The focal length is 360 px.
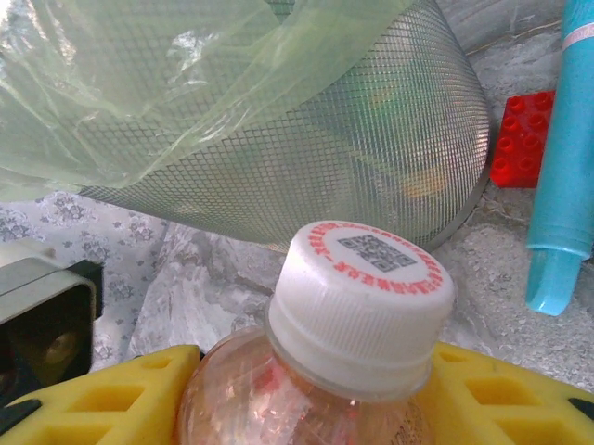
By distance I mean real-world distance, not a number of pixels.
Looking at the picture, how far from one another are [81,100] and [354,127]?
116 millimetres

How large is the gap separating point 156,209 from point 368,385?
0.524 feet

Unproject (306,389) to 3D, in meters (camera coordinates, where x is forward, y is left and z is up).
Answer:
(0.062, -0.001, -0.029)

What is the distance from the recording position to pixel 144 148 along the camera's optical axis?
130mm

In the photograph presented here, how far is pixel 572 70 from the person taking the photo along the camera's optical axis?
0.724ft

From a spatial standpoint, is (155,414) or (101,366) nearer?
(155,414)

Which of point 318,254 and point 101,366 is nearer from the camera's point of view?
point 318,254

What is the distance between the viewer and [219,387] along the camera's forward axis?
0.225 ft

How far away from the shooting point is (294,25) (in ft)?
0.414

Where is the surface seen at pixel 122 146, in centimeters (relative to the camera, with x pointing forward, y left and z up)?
(12.3, 6.0, 2.6)

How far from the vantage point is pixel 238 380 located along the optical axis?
6.8 centimetres

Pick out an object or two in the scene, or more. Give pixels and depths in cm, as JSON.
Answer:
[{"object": "teal tube", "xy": [566, 167], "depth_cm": 20.8}, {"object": "red block", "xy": [522, 139], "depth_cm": 24.4}, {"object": "bin", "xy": [390, 167], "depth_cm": 20.3}]

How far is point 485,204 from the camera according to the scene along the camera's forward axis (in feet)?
0.881

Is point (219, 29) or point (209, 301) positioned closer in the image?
point (219, 29)

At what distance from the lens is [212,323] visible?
1.574 ft

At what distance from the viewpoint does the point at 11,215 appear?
57.4cm

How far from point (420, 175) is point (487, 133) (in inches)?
3.24

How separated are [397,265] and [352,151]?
12.4 centimetres
